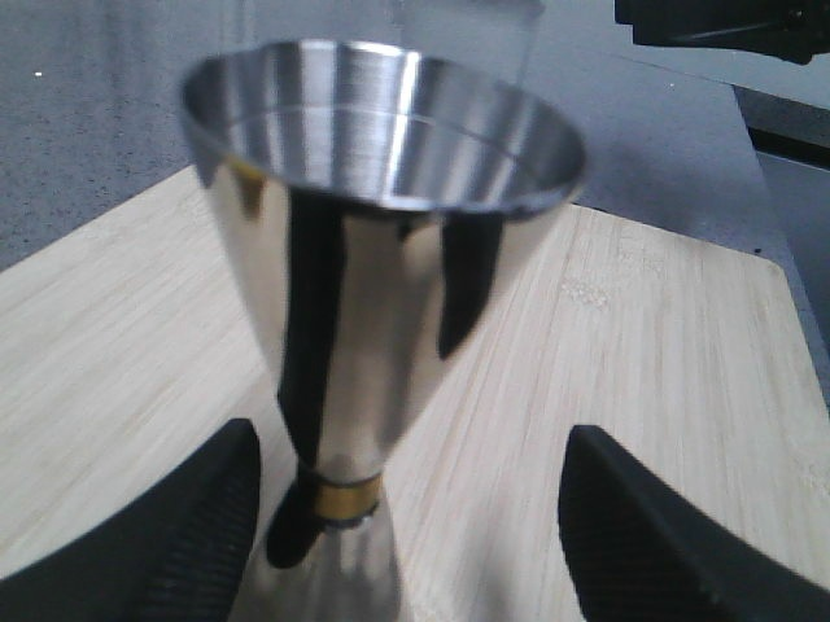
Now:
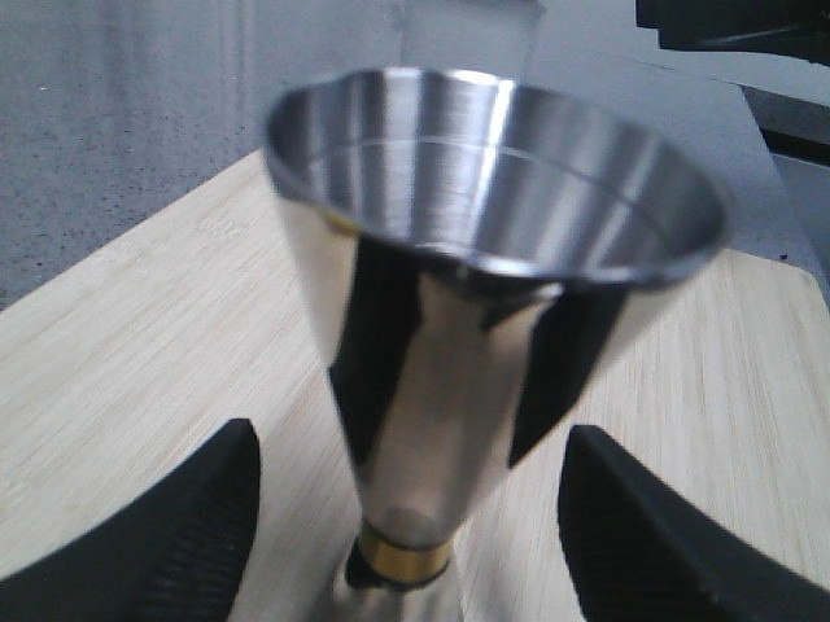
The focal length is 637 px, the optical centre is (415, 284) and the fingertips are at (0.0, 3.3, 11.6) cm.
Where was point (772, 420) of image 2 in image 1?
[726, 400]
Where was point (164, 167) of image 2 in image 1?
[152, 152]
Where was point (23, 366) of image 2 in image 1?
[4, 332]
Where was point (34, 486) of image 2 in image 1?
[8, 444]
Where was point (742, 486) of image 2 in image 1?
[691, 462]
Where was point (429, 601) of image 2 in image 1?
[364, 539]
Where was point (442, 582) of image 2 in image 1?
[376, 521]
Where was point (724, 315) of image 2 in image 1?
[689, 302]
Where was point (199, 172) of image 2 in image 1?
[185, 158]
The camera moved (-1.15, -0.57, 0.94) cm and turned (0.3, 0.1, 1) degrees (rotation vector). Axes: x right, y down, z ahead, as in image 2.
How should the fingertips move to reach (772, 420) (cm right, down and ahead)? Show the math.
In image 1: (726, 400)
Lens distortion: small
Corrected for the turn = (726, 400) rotated by (-0.3, -0.1, -1) degrees = (727, 398)
Shift in x = 727 - 772 = -45 px
Pixels from centre = 727 - 415 = 312 px
Depth = (focal length · move right - pixels from centre · move ahead) / shift = (637 · (-1.15) - 312 · 0.94) / (-45) = (-732.55 - 293.28) / (-45) = -1025.83 / (-45) = 22.8 cm
Right of the camera ≈ 12.5 cm
Down from the camera ≈ 4.8 cm
Offset = (right, down, depth) - fingertips = (12.5, 4.8, 22.8) - (0.0, 3.3, 11.6) = (12.5, 1.5, 11.2) cm
Between the fingers? no
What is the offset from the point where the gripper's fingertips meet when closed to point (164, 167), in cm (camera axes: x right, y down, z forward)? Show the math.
In image 1: (152, 152)
Lens distortion: small
Corrected for the turn = (152, 152) rotated by (-0.3, -0.1, -1) degrees = (149, 160)
Shift in x = 149 - 164 = -15 px
Pixels from centre = 149 - 415 = -266 px
Depth = (focal length · move right - pixels from centre · move ahead) / shift = (637 · (-1.15) - (-266) · 0.94) / (-15) = (-732.55 - (-250.04)) / (-15) = -482.51 / (-15) = 32.2 cm
Right of the camera = (x - centre x) · depth / focal length = (164 - 415) · 32.2 / 637 = -12.7 cm
Down from the camera = (y - centre y) · depth / focal length = (167 - 284) · 32.2 / 637 = -5.9 cm
Offset = (right, down, depth) - fingertips = (-12.7, -5.9, 32.2) - (0.0, 3.3, 11.6) = (-12.7, -9.2, 20.6) cm
Between the fingers? no
